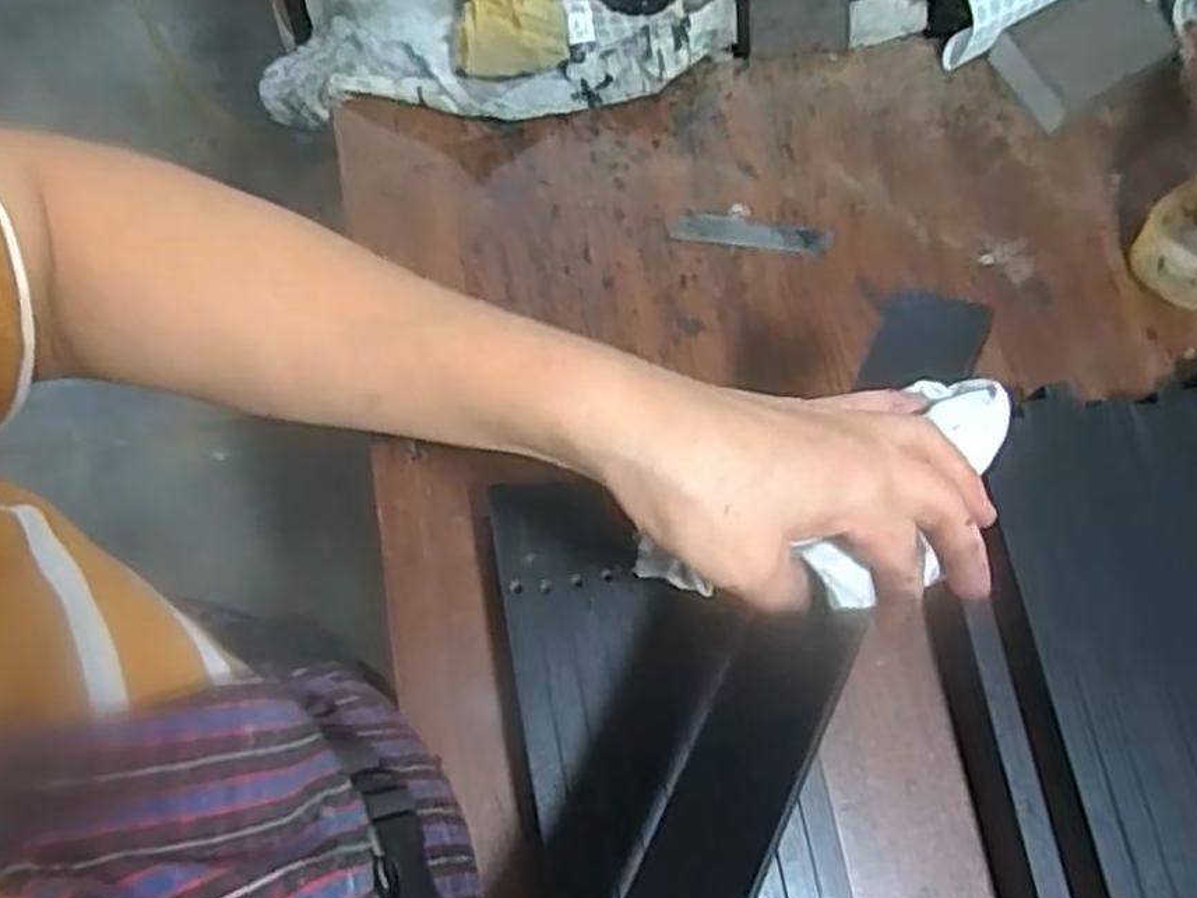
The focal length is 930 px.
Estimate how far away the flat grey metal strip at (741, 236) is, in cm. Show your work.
Opposite edges: (673, 224), (829, 241)
True span ≈ 9.7 cm
Span in the image = √((829 − 673)² + (241 − 224)²) = 157 px
Depth = focal length × true span / span in the image = 930 × 9.7 / 157 = 57.5 cm
